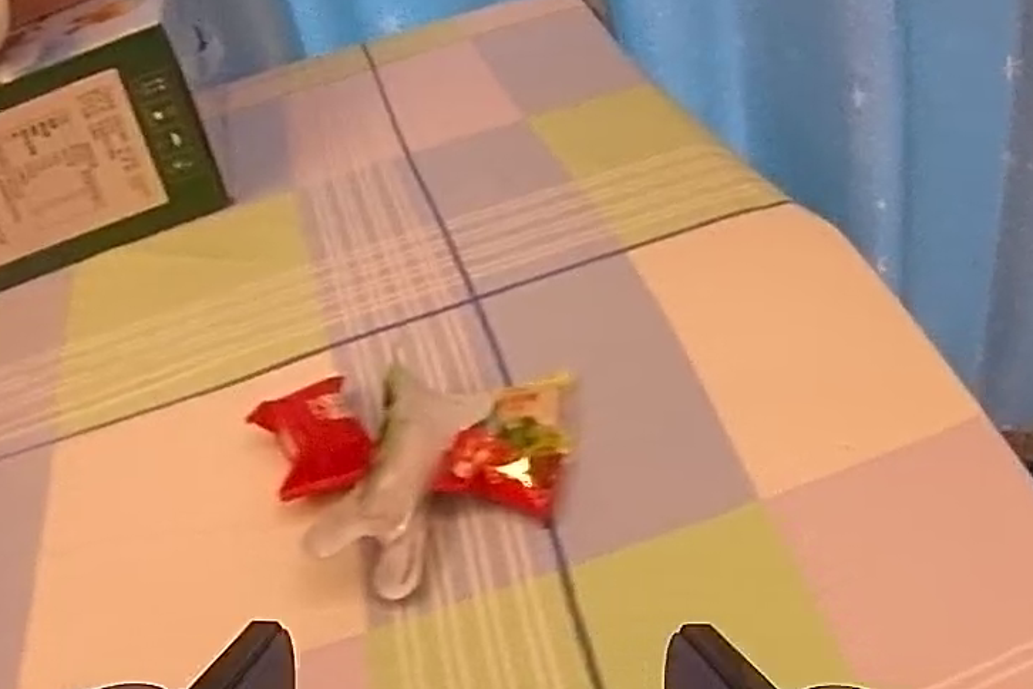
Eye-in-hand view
Operator: which way does the red candy packet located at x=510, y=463 need to move to get to the green carton located at x=74, y=148? left or right?
[A] left [B] right
Robot: A
Operator: Considering only width, is the red candy packet narrow enough to pass between fingers opened to 0.07 meters?
[A] No [B] Yes
Robot: B
Operator: Seen from the camera, does the green carton located at x=74, y=148 have to move closer or farther to get over to the red candy packet?
[A] farther [B] closer
Robot: B
Operator: Which is it in the photo: is the red candy packet up or down from the green carton located at x=74, y=148?
[A] up [B] down
Robot: B
